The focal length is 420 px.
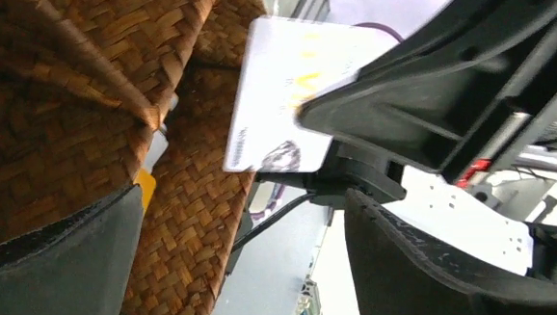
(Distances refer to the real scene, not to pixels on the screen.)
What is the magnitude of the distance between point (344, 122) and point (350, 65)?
0.029 metres

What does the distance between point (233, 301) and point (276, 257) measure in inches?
5.55

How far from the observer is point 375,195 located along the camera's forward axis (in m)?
0.382

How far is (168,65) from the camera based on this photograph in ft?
0.532

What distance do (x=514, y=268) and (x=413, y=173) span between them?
6.17 inches

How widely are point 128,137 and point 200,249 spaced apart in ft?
0.371

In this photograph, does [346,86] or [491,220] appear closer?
[346,86]

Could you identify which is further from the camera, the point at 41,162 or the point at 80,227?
the point at 41,162

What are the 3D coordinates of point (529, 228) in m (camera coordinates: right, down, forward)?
(0.281, 0.080, 0.478)

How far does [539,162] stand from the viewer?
0.653 metres

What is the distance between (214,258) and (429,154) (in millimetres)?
133

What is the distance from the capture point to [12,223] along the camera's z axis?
15.4 centimetres

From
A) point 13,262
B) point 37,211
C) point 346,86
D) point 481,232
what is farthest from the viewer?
point 481,232

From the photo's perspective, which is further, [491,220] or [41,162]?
[491,220]

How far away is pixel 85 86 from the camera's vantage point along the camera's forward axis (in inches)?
5.70

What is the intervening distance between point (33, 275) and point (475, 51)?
0.185m

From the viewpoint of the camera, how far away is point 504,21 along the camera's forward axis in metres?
0.182

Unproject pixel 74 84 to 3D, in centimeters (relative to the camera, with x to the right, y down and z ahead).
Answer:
(-7.5, -2.7, 14.8)

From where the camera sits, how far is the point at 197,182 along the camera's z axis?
0.874ft

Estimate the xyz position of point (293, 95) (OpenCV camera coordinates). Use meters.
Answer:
(0.007, -0.029, 0.196)

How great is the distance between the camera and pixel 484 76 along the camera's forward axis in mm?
196

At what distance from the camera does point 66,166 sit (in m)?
0.157

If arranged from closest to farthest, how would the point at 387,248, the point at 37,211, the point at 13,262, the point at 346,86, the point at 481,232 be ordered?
the point at 13,262 < the point at 387,248 < the point at 37,211 < the point at 346,86 < the point at 481,232
